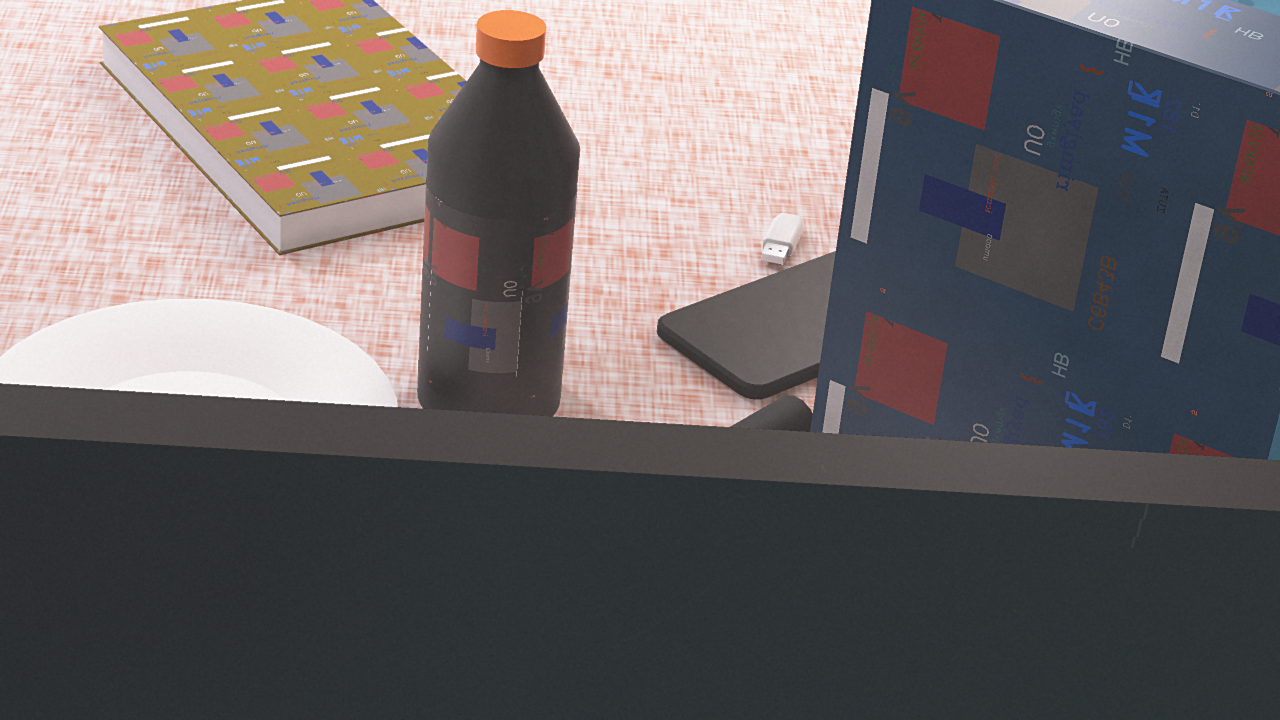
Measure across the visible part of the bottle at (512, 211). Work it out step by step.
Physical size: about 6.6 cm
Endpoints: (425, 206), (574, 215)
Size in the image = sqrt((574 - 425)^2 + (215 - 206)^2) = 149 px
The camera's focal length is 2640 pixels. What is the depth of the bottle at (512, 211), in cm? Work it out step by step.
Distance from the camera = focal length * physical size / size in the image = 2640 * 6.6 / 149 = 116.9 cm
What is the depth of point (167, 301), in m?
1.248
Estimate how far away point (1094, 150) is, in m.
0.936
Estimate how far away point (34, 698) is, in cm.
60.7
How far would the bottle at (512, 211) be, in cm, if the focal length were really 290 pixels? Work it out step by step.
Distance from the camera = focal length * physical size / size in the image = 290 * 6.6 / 149 = 12.8 cm
